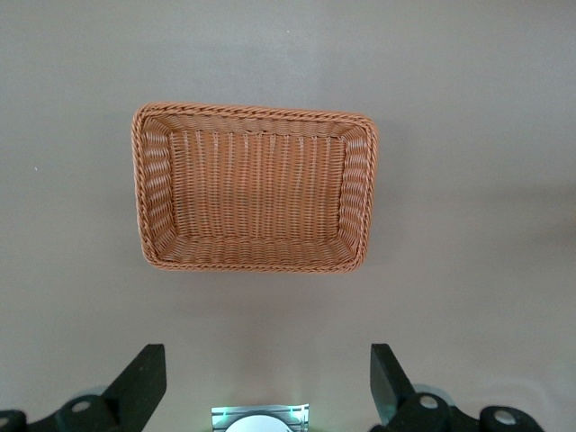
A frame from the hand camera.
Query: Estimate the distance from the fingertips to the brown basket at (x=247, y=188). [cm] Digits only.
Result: 41.8
